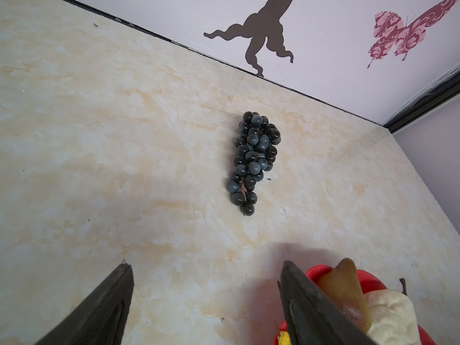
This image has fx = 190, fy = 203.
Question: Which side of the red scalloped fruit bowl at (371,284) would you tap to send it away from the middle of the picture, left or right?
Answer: left

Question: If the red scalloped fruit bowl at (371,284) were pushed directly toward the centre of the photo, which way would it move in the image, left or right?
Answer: left

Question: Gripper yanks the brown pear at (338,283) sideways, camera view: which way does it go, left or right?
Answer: left

